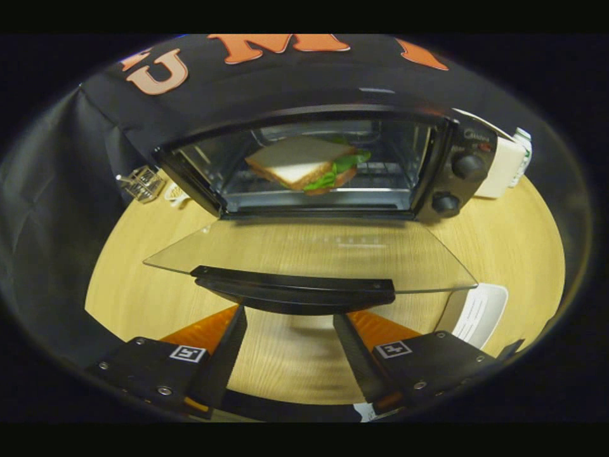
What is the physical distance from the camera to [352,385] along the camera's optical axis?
0.571 ft

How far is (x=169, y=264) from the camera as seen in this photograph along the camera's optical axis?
1.137 ft

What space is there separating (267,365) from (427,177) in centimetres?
31.5

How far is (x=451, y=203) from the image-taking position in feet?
0.657

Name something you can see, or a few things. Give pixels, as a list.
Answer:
- table (509,248)

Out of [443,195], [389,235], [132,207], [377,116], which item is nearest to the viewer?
[377,116]

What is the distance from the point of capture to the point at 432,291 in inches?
8.77

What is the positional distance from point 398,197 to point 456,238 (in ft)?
0.397

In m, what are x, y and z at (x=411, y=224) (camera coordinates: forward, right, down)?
(0.287, 0.163, -0.009)

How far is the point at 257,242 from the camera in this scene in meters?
0.331

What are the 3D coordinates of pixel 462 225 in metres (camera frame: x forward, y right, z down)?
(0.264, 0.257, -0.010)

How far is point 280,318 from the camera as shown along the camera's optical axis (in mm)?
239

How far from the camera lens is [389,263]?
26.1 centimetres

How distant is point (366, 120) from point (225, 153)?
0.247 metres

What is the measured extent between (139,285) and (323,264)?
401mm

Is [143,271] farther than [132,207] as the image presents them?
No

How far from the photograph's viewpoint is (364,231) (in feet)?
0.981

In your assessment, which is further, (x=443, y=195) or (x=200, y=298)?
(x=200, y=298)
